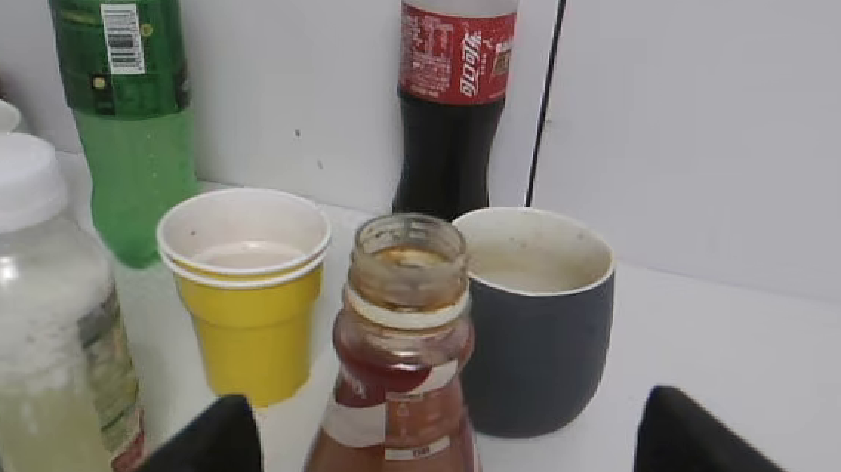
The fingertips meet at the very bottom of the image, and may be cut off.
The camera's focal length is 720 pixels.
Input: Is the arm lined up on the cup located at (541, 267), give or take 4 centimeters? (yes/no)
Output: no
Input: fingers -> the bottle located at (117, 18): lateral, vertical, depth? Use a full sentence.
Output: Getting the fingertips onto the bottle located at (117, 18) requires moving 15.0 centimeters to the left, 5.1 centimeters up and 26.6 centimeters forward.
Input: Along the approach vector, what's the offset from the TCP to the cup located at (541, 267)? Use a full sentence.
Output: Looking down the gripper's axis, the fingertips are behind the cup located at (541, 267) by 23.1 centimeters.
